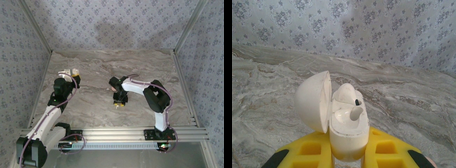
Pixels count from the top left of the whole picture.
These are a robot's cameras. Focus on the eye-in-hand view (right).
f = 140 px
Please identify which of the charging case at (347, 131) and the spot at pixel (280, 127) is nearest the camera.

The charging case at (347, 131) is closer.

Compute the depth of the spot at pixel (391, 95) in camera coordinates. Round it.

The spot at pixel (391, 95) sits about 47 centimetres away.

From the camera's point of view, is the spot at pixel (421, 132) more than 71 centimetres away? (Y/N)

N

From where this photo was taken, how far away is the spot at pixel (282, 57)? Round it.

I'd estimate 46 centimetres.

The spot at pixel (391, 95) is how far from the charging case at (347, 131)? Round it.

Roughly 44 centimetres in a straight line.

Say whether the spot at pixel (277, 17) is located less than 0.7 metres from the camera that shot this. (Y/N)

Y

